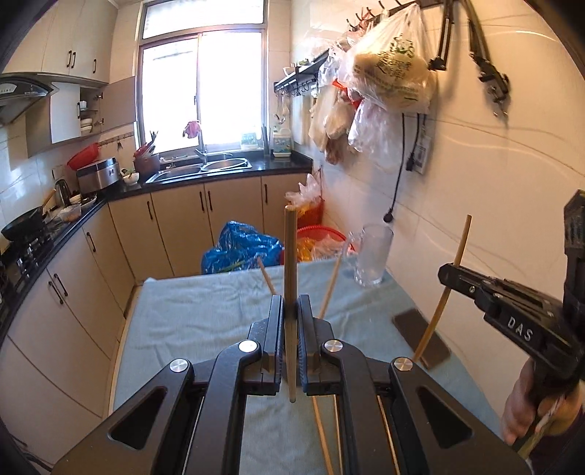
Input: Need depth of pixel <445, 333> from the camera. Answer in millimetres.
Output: Estimated at 524 millimetres.
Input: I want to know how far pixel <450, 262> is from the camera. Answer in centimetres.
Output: The depth is 50.8 centimetres.
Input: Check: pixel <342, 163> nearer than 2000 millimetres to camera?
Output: Yes.
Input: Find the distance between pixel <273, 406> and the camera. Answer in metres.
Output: Pixel <273, 406> sits about 0.303 metres away.
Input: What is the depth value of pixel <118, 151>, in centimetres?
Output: Maybe 136.6 centimetres.
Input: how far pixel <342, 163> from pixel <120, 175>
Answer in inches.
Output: Best guess: 61.8 inches.
